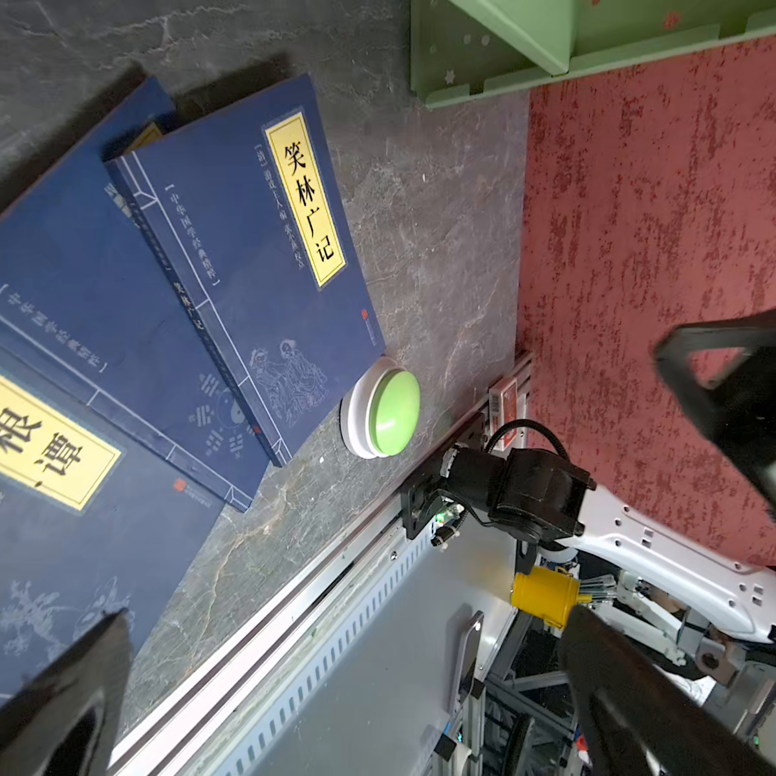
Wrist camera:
The range from the camera to the blue book at 229,189 is 22.8 centimetres.
Based on the photo, the length of the blue book at 229,189 is estimated at 18.3 centimetres.
